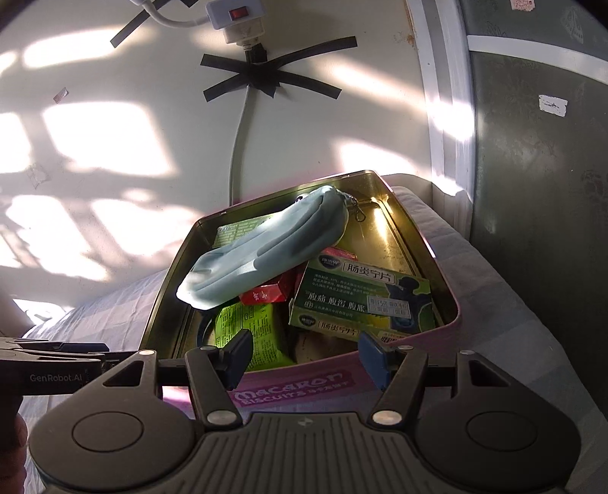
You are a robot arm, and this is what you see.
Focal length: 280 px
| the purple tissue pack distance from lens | Not in the image |
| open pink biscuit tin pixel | <296, 391> |
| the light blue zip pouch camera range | 26.8 cm |
